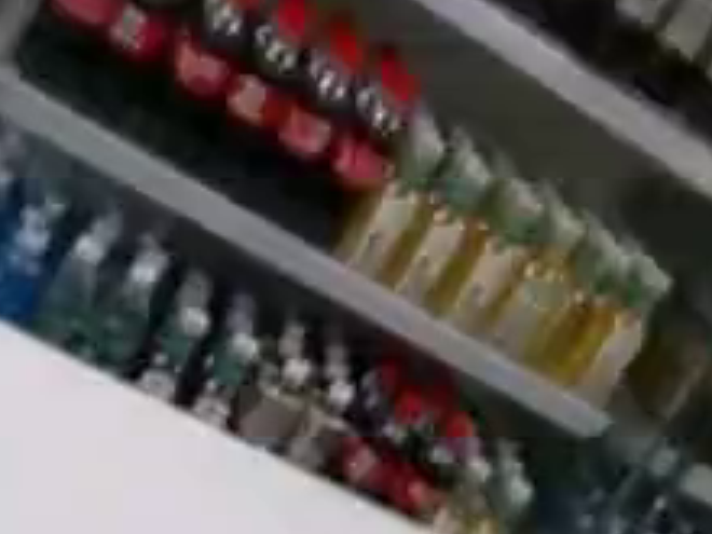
the spot at pixel (247, 402) further than 0.77 meters from cam
(A) Yes
(B) No
A
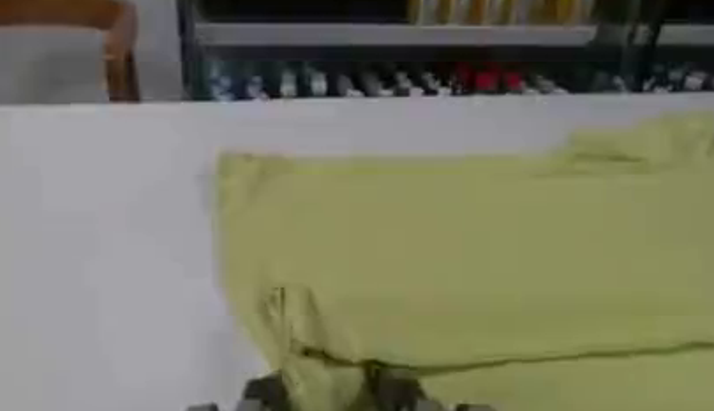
the spot at pixel (670, 274) further than 0.2 meters from cam
(A) Yes
(B) No
A
